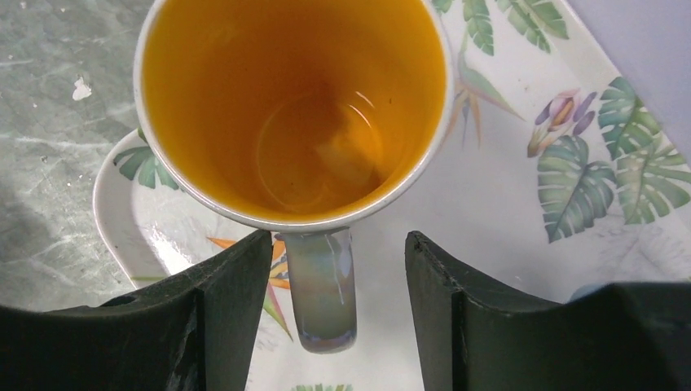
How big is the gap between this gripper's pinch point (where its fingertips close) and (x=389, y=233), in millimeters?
71

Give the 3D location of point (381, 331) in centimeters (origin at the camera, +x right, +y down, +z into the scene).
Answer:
(1.8, 8.1, 20.9)

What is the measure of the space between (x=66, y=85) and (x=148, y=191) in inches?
3.28

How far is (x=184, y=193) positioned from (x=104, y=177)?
4.1 centimetres

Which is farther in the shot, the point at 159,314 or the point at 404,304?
the point at 404,304

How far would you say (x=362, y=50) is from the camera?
142 mm

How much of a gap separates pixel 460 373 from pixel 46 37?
28.4cm

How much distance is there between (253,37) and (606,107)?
22.5cm

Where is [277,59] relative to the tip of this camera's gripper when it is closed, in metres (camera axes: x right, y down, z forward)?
(-0.026, -0.076, 0.000)

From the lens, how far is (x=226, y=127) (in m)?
0.145

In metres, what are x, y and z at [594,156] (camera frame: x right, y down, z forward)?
(0.157, -0.024, 0.227)

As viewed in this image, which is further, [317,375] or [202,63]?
[317,375]

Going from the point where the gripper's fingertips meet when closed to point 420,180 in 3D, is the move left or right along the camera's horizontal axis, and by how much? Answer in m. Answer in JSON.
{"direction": "right", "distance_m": 0.048}

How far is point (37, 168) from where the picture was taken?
0.682 feet

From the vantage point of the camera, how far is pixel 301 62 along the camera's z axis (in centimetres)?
15.7

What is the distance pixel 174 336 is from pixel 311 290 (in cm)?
4.4

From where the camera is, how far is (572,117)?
0.229 meters

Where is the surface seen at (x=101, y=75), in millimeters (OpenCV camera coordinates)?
(-153, -73, 214)

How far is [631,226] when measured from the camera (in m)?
0.225

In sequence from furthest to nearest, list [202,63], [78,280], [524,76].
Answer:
[524,76], [78,280], [202,63]

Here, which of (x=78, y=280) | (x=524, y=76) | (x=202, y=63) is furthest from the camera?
(x=524, y=76)

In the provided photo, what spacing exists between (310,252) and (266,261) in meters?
0.044

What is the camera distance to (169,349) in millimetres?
68

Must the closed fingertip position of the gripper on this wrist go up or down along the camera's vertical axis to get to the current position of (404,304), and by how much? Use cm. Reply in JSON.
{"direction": "down", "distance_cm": 4.7}

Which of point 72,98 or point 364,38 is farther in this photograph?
point 72,98

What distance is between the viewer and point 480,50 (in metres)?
0.228

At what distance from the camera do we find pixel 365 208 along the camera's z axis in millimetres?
95
